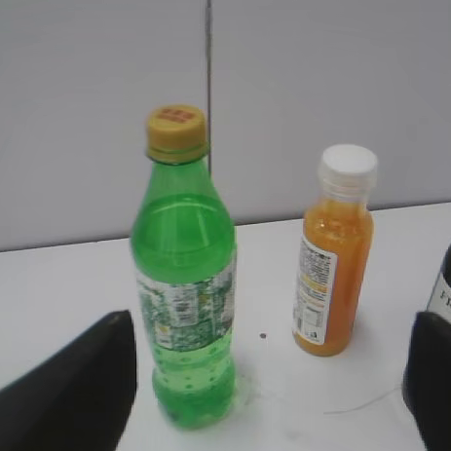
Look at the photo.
Question: Quick one: fingertip distance to the orange juice bottle located at (337, 233), in cm? Answer in JSON.
Answer: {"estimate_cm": 19.8}

Question: Is the green soda bottle located at (184, 247) on the gripper's right or left side? Answer in JSON.
Answer: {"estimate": "left"}

Question: Report the distance the green soda bottle located at (184, 247) lies ahead of the fingertips along the gripper's heading. (Unit: cm) Answer in JSON.
Answer: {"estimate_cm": 12.2}

